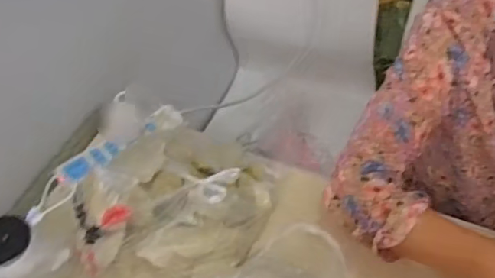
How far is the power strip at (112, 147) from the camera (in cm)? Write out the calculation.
Opposite edges: (54, 178), (177, 110)
Real span ≈ 21.6 cm
Span in the image = √((177 - 54)² + (178 - 110)²) = 141 px
Focal length ≈ 540 px
Distance = focal length × real span / span in the image = 540 × 21.6 / 141 = 82.7 cm
